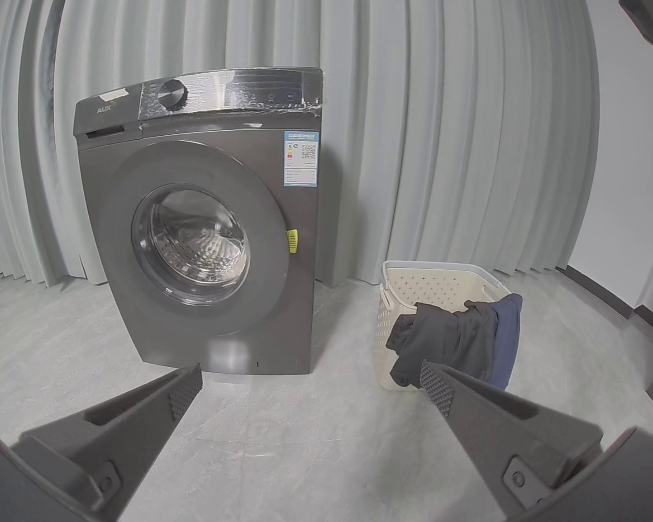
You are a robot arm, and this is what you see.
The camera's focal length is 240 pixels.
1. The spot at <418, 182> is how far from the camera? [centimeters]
approx. 105.4 centimeters
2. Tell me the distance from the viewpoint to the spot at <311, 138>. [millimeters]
approx. 420 millimeters
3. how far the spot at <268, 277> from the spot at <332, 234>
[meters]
approx. 0.642 meters
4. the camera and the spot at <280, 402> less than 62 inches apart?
yes
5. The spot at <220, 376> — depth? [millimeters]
approx. 683 millimeters
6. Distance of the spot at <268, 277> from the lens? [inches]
approx. 19.7 inches
